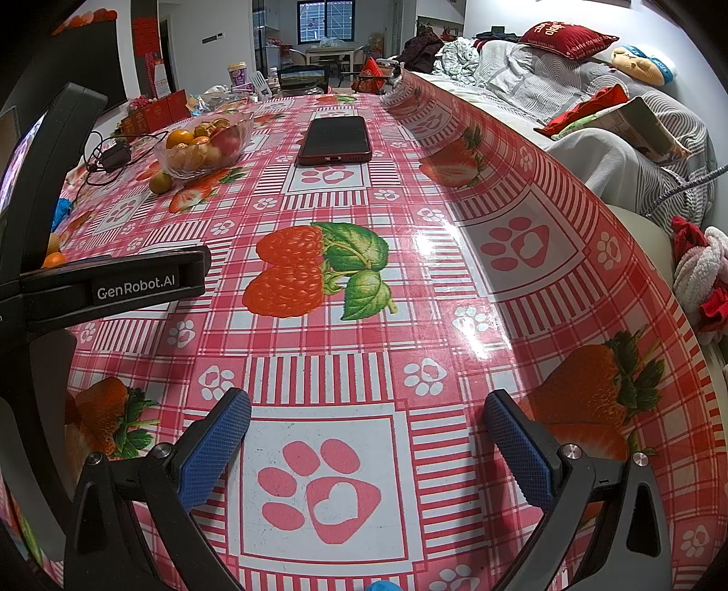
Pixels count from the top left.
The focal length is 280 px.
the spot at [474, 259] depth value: 0.164 metres
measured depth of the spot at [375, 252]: 0.168 metres
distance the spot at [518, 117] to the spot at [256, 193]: 1.160 metres
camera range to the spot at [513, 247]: 0.156 metres
